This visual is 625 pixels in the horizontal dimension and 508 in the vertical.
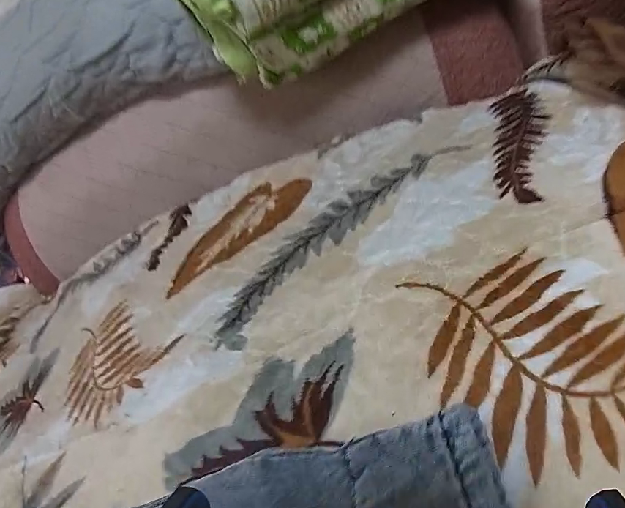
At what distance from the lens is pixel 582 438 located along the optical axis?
0.165 m

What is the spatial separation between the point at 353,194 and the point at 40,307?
53.3cm

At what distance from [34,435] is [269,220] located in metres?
0.329

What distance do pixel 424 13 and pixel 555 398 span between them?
436mm

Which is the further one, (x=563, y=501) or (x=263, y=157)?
(x=263, y=157)

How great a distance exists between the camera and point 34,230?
61.7cm

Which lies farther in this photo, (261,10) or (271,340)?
(261,10)

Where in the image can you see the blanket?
(532, 281)

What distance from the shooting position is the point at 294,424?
0.245 m

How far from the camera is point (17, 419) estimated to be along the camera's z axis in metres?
0.413

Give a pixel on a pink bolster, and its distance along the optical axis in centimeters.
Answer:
(238, 135), 52.7 centimeters

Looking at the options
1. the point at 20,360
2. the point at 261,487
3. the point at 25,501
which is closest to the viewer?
the point at 261,487

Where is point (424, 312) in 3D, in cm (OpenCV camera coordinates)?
(6.7, 3.5, 26.2)

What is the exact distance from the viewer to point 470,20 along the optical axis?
455mm

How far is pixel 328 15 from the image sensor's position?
0.395 meters

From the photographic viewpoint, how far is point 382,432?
0.674 feet

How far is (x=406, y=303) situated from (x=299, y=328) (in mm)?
75

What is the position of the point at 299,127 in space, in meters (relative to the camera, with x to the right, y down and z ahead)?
(-0.019, -0.149, 0.513)

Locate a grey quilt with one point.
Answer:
[56, 55]

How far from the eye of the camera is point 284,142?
52.4 centimetres
